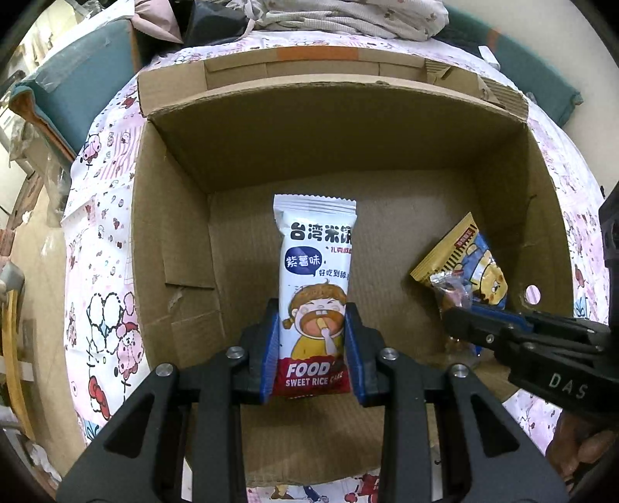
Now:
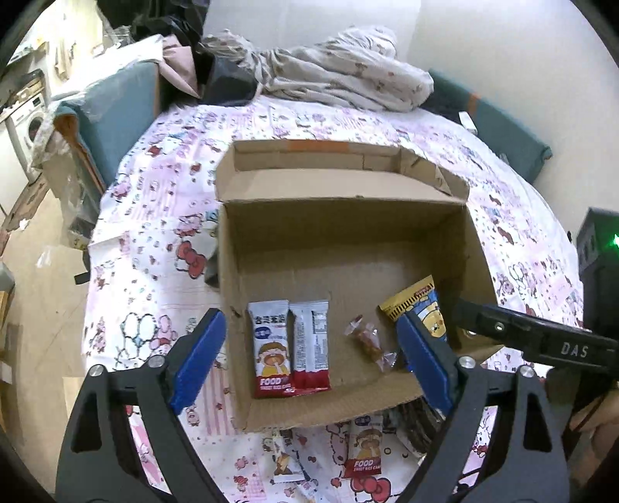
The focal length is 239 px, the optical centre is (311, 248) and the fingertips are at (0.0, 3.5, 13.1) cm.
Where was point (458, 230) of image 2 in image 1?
[517, 157]
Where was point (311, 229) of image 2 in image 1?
[309, 148]
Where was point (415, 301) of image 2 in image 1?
[462, 256]
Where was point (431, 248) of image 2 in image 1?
[482, 182]
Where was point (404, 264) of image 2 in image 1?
[448, 202]
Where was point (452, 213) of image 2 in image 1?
[509, 132]
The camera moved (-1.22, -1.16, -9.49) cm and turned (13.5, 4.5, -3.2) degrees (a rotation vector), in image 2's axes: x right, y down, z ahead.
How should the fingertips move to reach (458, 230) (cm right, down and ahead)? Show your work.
Same point in image 1: (517, 157)
Lens distortion: too large to triangulate
Depth by eye ~ 26.4 cm
Right of the camera ~ 18.9 cm
Down from the camera ~ -2.3 cm
Offset = (right, down, depth) - fingertips = (18.9, -2.3, 26.4) - (0.0, 3.5, 13.1) = (18.9, -5.8, 13.3) cm
Between the fingers? no
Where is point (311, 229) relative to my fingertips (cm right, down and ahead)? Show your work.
Same point in image 1: (309, 148)
Lens distortion: too large to triangulate
Depth by eye ~ 25.3 cm
Right of the camera = (x - centre x) * depth / focal length = (311 - 311) * 25.3 / 239 = 0.0 cm
Down from the camera = (y - centre y) * depth / focal length = (229 - 248) * 25.3 / 239 = -2.0 cm
Offset = (right, down, depth) - fingertips = (0.0, -2.0, 25.3) - (0.0, 3.5, 13.1) = (0.0, -5.5, 12.2) cm
Between the fingers? no
